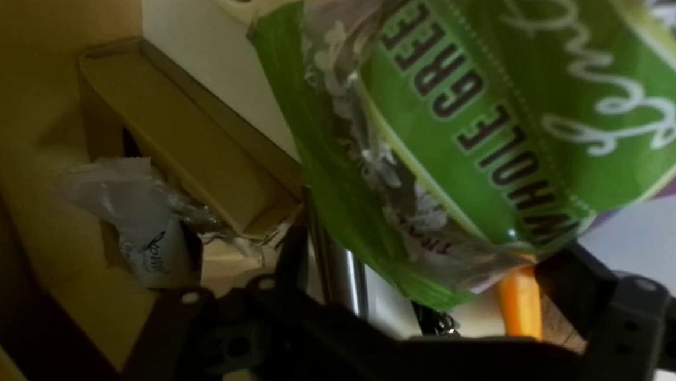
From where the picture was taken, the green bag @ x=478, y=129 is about 10 centimeters away.
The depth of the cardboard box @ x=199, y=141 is 23 centimeters.
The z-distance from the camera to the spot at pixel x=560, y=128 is 9 centimeters.
